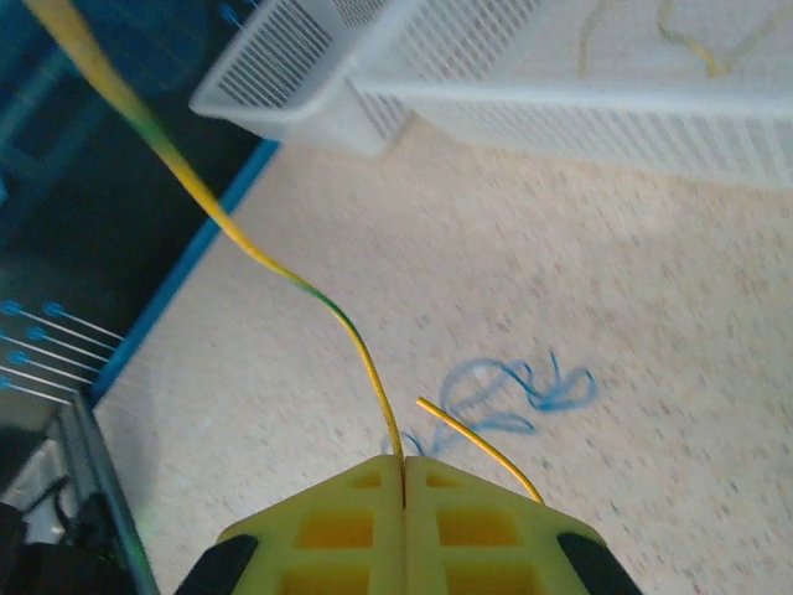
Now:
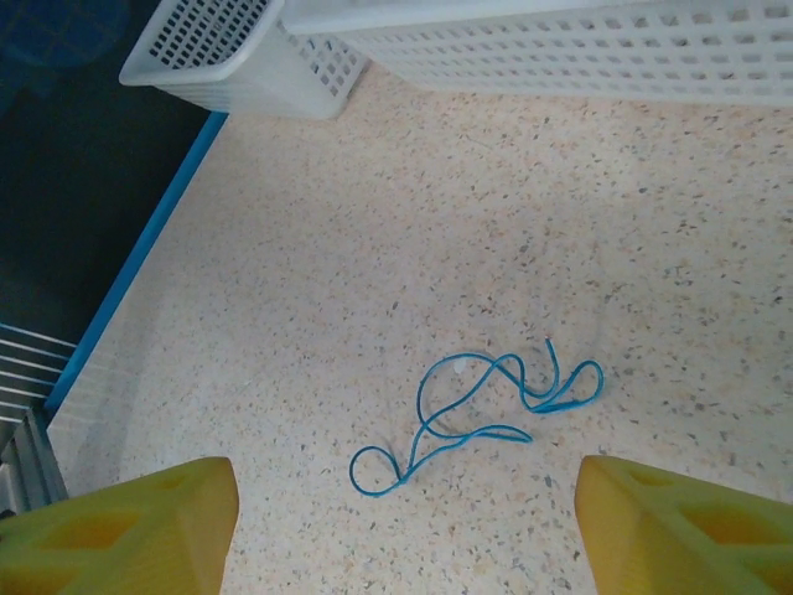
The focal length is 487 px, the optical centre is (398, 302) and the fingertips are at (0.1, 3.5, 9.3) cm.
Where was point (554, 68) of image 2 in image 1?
[571, 139]
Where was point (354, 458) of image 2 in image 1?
[384, 442]
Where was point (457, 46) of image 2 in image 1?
[495, 116]
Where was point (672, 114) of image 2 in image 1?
[662, 182]
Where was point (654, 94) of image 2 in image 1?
[650, 165]
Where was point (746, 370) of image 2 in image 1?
[703, 383]
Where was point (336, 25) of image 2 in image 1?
[401, 90]
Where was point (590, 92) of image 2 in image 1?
[598, 158]
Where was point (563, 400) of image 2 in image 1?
[561, 401]
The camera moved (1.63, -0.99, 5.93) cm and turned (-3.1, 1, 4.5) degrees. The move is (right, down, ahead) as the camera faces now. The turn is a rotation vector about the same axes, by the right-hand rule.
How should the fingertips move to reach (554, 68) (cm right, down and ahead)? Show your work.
Match in image 1: (571, 139)
Lens distortion: small
Corrected for the turn = (571, 139) rotated by (3.1, -1, -4.5) degrees = (550, 97)
Disparity in y = 97 - 68 = 29 px
Pixels from centre = 97 - 302 = -205 px
Depth = (focal length · move down - pixels from centre · move ahead) / disparity = (487 · (-0.99) - (-205) · 5.93) / 29 = (-482.13 - (-1215.65)) / 29 = 733.52 / 29 = 25.3 cm
Right of the camera = (x - centre x) · depth / focal length = (554 - 398) · 25.3 / 487 = 8.1 cm
Down from the camera = (y - centre y) · depth / focal length = (68 - 302) · 25.3 / 487 = -12.2 cm
Offset = (right, down, depth) - fingertips = (8.1, -12.2, 25.3) - (0.1, 3.5, 9.3) = (8.0, -15.7, 16.0) cm
Between the fingers? no
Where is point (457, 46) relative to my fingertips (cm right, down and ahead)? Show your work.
Match in image 1: (495, 116)
Lens distortion: small
Corrected for the turn = (495, 116) rotated by (3.1, -1, -4.5) degrees = (472, 79)
Disparity in y = 79 - 46 = 33 px
Pixels from centre = 79 - 302 = -223 px
Depth = (focal length · move down - pixels from centre · move ahead) / disparity = (487 · (-0.99) - (-223) · 5.93) / 33 = (-482.13 - (-1322.39)) / 33 = 840.26 / 33 = 25.5 cm
Right of the camera ≈ 3.1 cm
Down from the camera ≈ -13.6 cm
Offset = (right, down, depth) - fingertips = (3.1, -13.6, 25.5) - (0.1, 3.5, 9.3) = (3.0, -17.1, 16.2) cm
Between the fingers? no
